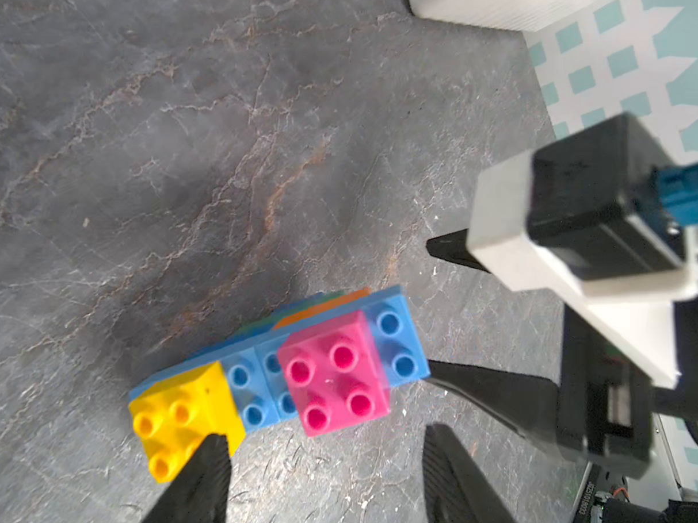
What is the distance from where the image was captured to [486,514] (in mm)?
69

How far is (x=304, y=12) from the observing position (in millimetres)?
280

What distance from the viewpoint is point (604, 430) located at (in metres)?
0.15

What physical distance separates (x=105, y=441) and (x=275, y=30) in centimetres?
25.2

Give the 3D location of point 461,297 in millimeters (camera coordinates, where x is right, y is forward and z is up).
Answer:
(102, 367, -30)

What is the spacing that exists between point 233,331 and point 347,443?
10.7cm

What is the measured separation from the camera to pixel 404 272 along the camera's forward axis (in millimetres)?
319

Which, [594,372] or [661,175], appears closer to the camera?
[661,175]

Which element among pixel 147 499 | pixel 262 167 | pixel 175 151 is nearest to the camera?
pixel 147 499

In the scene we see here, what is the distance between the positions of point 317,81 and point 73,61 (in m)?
0.16

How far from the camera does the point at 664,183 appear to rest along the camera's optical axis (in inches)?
4.23

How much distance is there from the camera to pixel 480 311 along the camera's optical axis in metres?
0.39

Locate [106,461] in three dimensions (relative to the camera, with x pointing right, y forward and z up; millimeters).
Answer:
(-108, 168, -83)

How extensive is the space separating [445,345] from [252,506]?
19.5 cm

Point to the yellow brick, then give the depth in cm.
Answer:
[177, 418], 14.1 cm

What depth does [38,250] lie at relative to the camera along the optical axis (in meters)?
0.16

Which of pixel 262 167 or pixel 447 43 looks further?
pixel 447 43

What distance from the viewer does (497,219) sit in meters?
0.12
